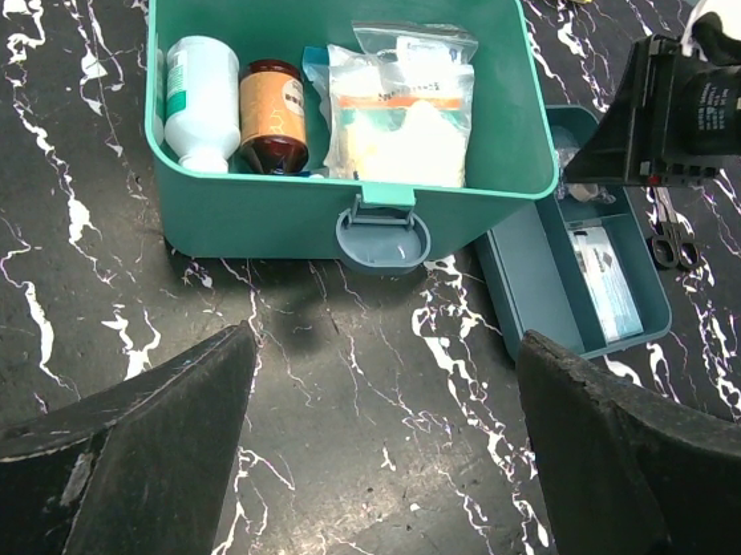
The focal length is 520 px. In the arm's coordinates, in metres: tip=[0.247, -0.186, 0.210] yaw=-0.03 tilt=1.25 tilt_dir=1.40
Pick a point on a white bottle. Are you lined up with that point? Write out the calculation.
White bottle: at (199, 100)
Where the gripper would land if lowered straight down: (266, 406)
Offset right in the image ≈ -0.063 m
Offset up in the image ≈ 0.173 m
Image right, in the arm's axes = (cos(yaw), sin(yaw)) = (cos(-0.03), sin(-0.03)) = (1.000, -0.030)
Image up, in the arm's axes = (-sin(yaw), cos(yaw)) = (0.030, 1.000)
Move = offset right * image right + offset up * image up = -0.063 * (1.000, -0.030) + 0.173 * (0.030, 1.000) = (-0.058, 0.175) m
Goal = tip + move = (0.247, -0.186) + (-0.058, 0.175) = (0.189, -0.011) m
Distance to move = sqrt((-0.058)^2 + 0.175^2) = 0.184 m
Lined up (within 0.02 m)? 0.184 >= 0.02, so no
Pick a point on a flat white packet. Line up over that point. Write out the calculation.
Flat white packet: at (604, 286)
Where the gripper would land if lowered straight down: (266, 406)
Offset right in the image ≈ 0.271 m
Offset up in the image ≈ 0.109 m
Image right, in the arm's axes = (cos(yaw), sin(yaw)) = (cos(-0.03), sin(-0.03)) = (1.000, -0.030)
Image up, in the arm's axes = (-sin(yaw), cos(yaw)) = (0.030, 1.000)
Move = offset right * image right + offset up * image up = 0.271 * (1.000, -0.030) + 0.109 * (0.030, 1.000) = (0.274, 0.101) m
Goal = tip + move = (0.247, -0.186) + (0.274, 0.101) = (0.521, -0.085) m
Distance to move = sqrt(0.274^2 + 0.101^2) = 0.292 m
Lined up already (within 0.02 m)? 0.292 >= 0.02, so no
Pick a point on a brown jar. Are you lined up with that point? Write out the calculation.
Brown jar: at (272, 116)
Where the gripper would land if lowered straight down: (266, 406)
Offset right in the image ≈ -0.019 m
Offset up in the image ≈ 0.175 m
Image right, in the arm's axes = (cos(yaw), sin(yaw)) = (cos(-0.03), sin(-0.03)) = (1.000, -0.030)
Image up, in the arm's axes = (-sin(yaw), cos(yaw)) = (0.030, 1.000)
Move = offset right * image right + offset up * image up = -0.019 * (1.000, -0.030) + 0.175 * (0.030, 1.000) = (-0.014, 0.176) m
Goal = tip + move = (0.247, -0.186) + (-0.014, 0.176) = (0.233, -0.010) m
Distance to move = sqrt((-0.014)^2 + 0.176^2) = 0.177 m
Lined up (within 0.02 m)? 0.177 >= 0.02, so no
